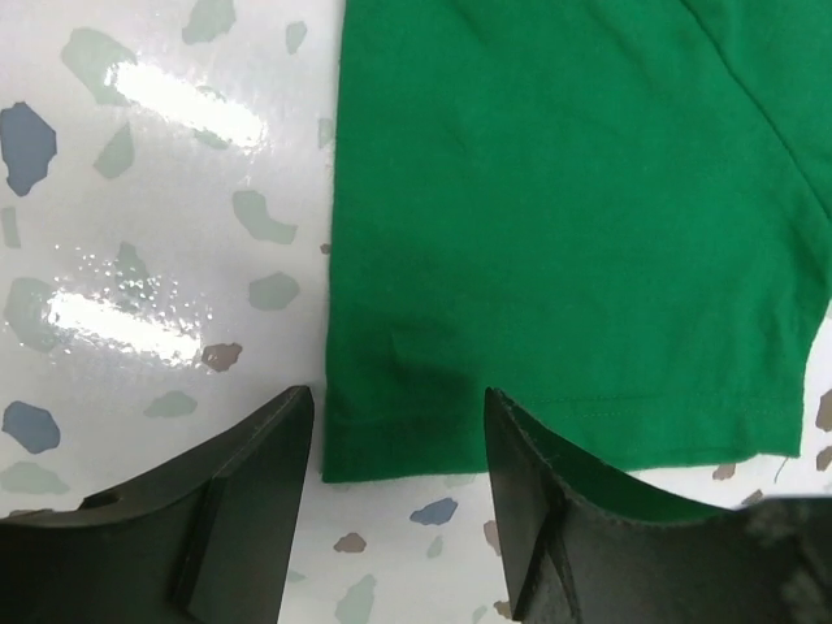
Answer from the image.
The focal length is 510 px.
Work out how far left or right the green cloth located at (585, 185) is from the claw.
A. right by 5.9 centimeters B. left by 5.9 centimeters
A
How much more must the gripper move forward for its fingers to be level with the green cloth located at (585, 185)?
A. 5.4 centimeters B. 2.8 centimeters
A
